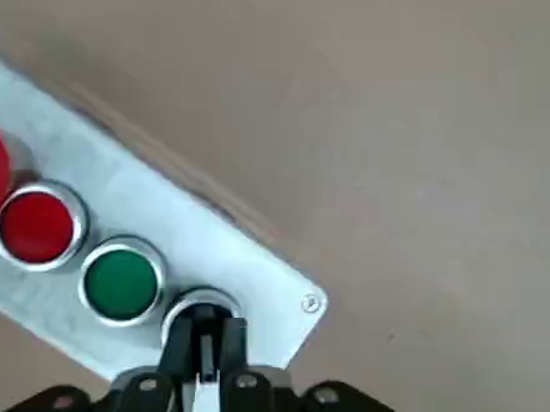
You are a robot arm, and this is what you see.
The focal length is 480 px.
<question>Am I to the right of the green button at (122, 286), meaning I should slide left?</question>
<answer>Yes</answer>
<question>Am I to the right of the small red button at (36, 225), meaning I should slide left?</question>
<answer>Yes</answer>
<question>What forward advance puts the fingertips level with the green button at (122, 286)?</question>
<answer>Looks like 0.5 centimeters.</answer>
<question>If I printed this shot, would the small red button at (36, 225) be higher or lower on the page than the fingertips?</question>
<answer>In the shot, the small red button at (36, 225) appears higher than the fingertips.</answer>
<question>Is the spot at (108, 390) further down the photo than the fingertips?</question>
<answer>Yes.</answer>
